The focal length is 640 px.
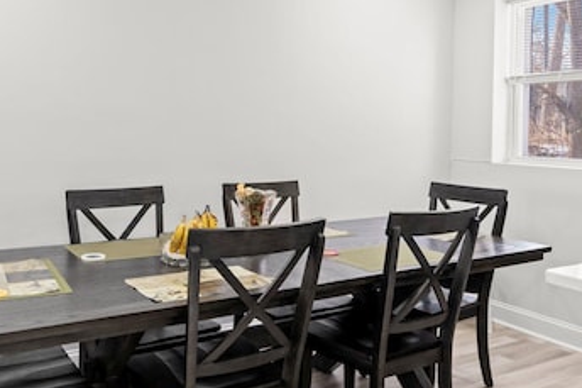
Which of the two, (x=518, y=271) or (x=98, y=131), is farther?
(x=518, y=271)

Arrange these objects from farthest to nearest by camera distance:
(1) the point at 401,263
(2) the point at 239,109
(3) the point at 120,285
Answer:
(2) the point at 239,109, (1) the point at 401,263, (3) the point at 120,285

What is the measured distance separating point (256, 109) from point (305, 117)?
0.39 metres

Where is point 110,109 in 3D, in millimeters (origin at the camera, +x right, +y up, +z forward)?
(-994, 467, 3469)

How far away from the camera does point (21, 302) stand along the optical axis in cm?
197

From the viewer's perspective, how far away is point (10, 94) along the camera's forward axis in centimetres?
317

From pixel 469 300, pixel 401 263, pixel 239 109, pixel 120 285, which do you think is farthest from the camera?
pixel 239 109

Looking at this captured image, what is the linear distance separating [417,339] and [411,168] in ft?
7.34

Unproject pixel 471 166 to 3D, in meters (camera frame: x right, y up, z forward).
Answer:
(1.32, 0.21, 4.81)

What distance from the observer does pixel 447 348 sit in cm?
272

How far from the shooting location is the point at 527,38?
15.0 feet

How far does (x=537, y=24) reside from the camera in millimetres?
4490

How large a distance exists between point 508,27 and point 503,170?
3.36 ft

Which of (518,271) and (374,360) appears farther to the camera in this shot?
(518,271)

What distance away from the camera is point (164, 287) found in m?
2.17

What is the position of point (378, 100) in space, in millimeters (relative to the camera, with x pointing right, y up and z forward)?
(616, 666, 4567)

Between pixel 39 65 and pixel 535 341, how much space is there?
341cm

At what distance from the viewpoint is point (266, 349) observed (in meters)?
2.24

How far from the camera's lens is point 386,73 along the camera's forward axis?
459cm

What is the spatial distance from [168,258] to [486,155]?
2.94m

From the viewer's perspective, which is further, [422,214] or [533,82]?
[533,82]

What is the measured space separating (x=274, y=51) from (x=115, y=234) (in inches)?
59.6

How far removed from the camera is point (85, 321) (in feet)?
6.01
